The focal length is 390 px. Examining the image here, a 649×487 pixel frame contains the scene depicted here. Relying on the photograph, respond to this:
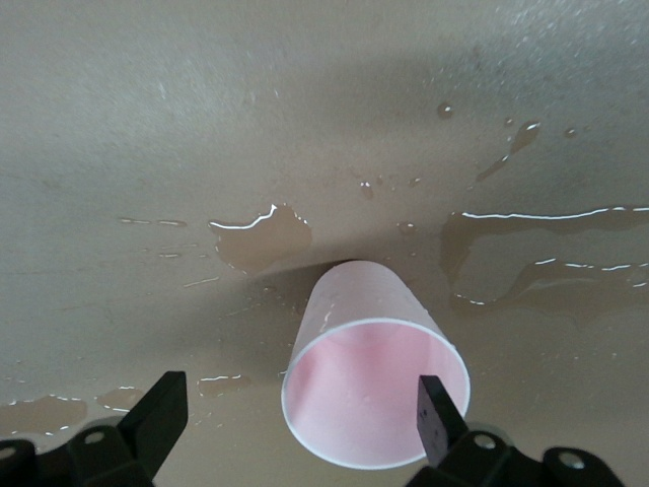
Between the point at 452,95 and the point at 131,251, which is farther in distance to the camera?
the point at 131,251

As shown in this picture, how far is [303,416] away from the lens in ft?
0.568

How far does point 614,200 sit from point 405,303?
144 mm

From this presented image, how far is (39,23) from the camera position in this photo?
18.3 centimetres

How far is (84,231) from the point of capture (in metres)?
0.220

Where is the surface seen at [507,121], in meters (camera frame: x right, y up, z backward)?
(0.093, 0.065, -0.201)

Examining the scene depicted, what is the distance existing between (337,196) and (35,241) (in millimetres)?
173

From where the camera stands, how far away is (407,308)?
16.6cm

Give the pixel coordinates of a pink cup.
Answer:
(370, 380)

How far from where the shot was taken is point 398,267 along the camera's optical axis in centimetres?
23.1

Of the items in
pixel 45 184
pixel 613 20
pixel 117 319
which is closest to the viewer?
pixel 613 20

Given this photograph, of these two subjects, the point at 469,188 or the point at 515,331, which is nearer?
the point at 469,188

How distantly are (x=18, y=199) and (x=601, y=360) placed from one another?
368 mm

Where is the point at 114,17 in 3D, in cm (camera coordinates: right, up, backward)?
(-10.0, 10.8, -18.2)

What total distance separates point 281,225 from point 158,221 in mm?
68

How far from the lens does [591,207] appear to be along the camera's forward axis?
21.9 centimetres

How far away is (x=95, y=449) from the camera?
10.3 centimetres

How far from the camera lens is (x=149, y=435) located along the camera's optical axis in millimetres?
122
